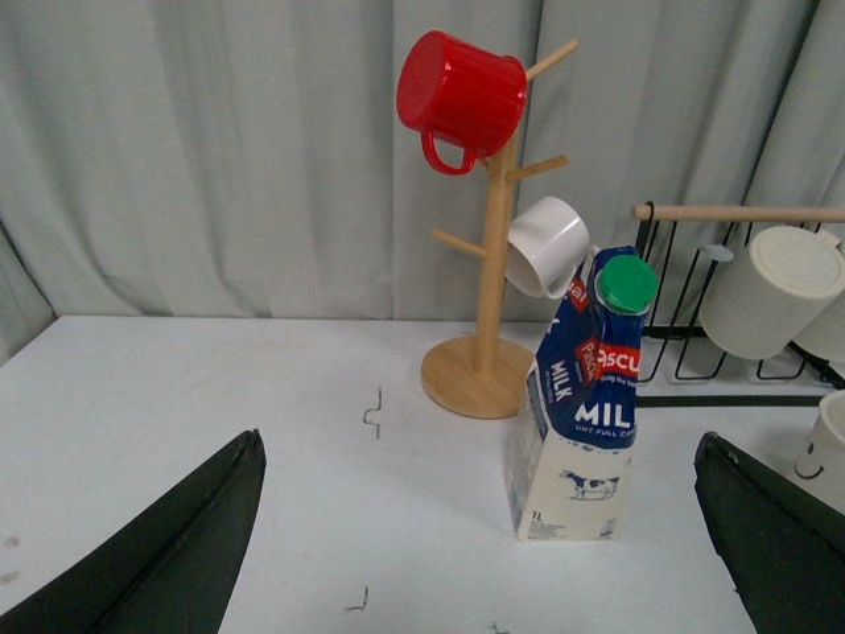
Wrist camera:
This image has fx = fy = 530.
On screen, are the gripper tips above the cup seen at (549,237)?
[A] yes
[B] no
[B] no
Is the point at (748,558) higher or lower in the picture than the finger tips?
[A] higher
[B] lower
[B] lower
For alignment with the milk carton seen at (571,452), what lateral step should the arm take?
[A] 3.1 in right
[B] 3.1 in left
[A] 3.1 in right
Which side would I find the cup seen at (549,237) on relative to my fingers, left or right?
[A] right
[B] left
[A] right
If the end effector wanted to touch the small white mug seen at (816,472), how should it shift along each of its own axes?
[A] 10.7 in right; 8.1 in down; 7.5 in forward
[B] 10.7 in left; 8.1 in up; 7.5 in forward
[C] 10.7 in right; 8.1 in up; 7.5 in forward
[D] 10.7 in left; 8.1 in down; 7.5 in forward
[A] 10.7 in right; 8.1 in down; 7.5 in forward
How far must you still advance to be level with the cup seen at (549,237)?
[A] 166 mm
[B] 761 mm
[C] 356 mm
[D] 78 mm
[C] 356 mm
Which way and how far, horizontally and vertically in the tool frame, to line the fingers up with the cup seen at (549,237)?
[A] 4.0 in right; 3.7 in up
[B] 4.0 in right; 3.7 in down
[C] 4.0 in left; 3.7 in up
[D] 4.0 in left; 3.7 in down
[B] 4.0 in right; 3.7 in down
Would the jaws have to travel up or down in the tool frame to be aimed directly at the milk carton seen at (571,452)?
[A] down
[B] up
[A] down
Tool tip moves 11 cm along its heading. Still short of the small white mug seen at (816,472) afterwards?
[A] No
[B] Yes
[B] Yes
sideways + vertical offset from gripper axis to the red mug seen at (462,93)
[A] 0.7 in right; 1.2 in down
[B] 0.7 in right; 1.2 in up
[B] 0.7 in right; 1.2 in up
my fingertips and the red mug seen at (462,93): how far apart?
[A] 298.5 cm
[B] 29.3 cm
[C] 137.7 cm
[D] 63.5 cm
[B] 29.3 cm
